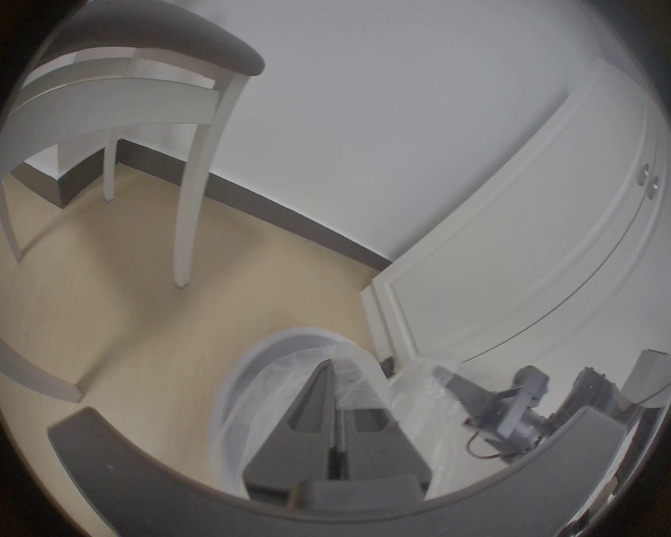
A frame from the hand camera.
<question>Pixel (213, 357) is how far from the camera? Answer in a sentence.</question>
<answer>Pixel (213, 357) appears at a camera distance of 30.0 cm.</answer>
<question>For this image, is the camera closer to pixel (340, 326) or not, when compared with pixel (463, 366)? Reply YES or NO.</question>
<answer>NO</answer>
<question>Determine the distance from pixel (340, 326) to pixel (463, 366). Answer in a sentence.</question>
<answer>The vector from pixel (340, 326) to pixel (463, 366) has a length of 38.4 cm.</answer>
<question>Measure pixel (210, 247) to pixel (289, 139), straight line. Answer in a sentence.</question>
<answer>Pixel (289, 139) lies at a distance from pixel (210, 247) of about 39.0 cm.</answer>
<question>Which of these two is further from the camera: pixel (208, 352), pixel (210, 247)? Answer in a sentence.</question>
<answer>Ranking pixel (208, 352) and pixel (210, 247) by depth, the farther comes out as pixel (210, 247).</answer>
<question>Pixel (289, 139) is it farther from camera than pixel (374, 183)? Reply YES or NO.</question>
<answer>NO</answer>
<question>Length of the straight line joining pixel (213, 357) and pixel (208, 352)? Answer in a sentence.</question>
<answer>From pixel (213, 357) to pixel (208, 352) it is 1.3 cm.</answer>
